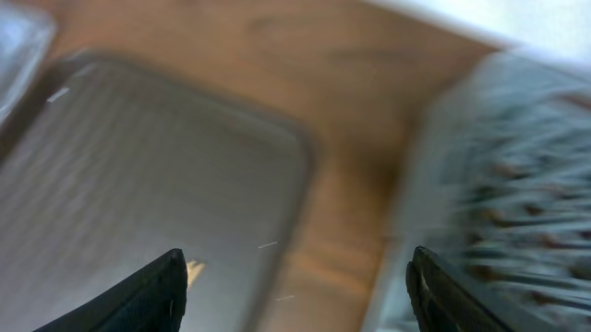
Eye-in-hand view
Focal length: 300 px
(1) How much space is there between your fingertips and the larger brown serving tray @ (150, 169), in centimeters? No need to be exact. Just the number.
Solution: 24
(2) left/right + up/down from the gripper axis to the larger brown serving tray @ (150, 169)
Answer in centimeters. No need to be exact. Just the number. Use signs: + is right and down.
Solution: [-14, 5]
